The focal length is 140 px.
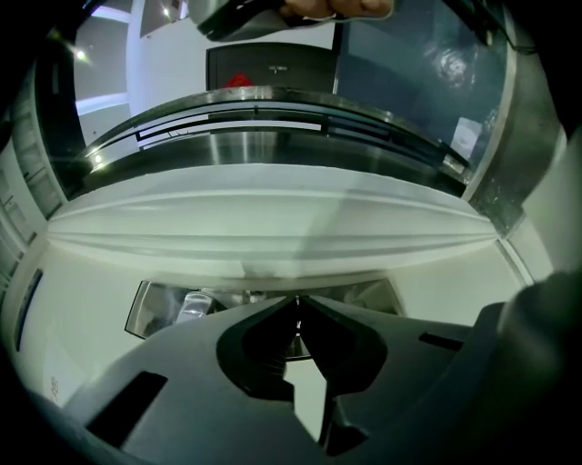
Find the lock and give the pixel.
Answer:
[165, 310]

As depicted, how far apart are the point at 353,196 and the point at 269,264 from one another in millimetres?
149

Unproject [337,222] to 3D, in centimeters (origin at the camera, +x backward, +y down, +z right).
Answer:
(-16.3, -1.0, 5.4)

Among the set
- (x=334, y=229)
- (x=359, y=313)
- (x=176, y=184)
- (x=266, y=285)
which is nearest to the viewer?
(x=359, y=313)

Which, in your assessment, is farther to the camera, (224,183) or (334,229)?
(224,183)

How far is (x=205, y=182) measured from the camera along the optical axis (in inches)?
10.12

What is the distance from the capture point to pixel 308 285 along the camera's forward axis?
0.14m

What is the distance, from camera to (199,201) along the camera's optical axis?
0.526 ft

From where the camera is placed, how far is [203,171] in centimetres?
29.2

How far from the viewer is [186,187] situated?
24.2 cm

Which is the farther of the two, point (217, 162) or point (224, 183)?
point (217, 162)

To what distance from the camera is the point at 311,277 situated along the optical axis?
0.14 metres

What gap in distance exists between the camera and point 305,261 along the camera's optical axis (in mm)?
135

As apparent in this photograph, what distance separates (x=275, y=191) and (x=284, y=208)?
0.03 m

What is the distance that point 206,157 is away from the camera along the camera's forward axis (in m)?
0.30

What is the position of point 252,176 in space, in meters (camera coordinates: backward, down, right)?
(-0.275, -0.114, -0.088)

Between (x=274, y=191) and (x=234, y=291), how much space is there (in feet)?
0.42

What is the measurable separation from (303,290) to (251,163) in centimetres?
32.5
